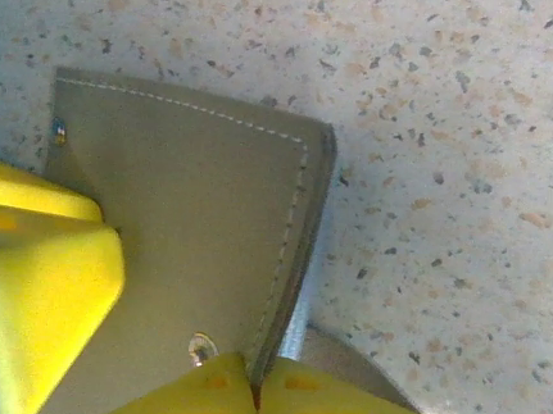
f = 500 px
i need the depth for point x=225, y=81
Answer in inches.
4.7 in
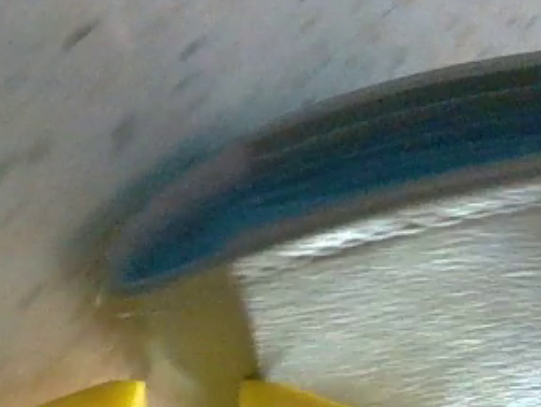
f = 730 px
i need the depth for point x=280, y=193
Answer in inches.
3.4 in
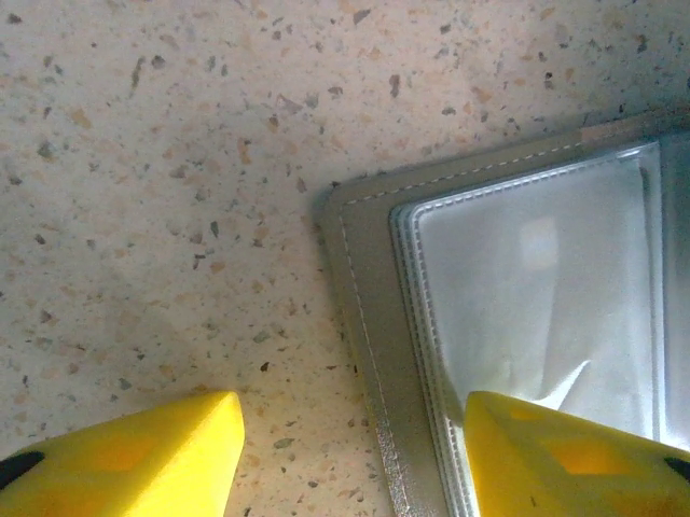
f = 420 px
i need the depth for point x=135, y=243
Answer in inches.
3.2 in
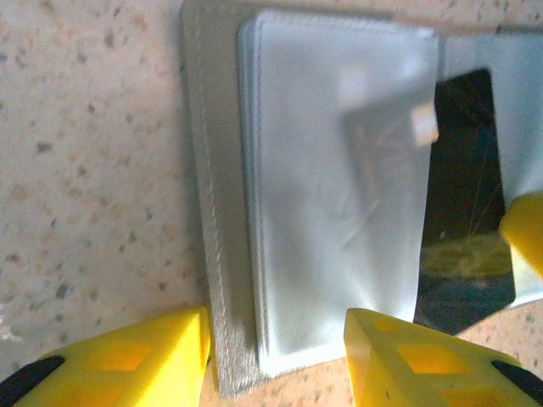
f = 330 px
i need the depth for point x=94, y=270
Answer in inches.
3.3 in
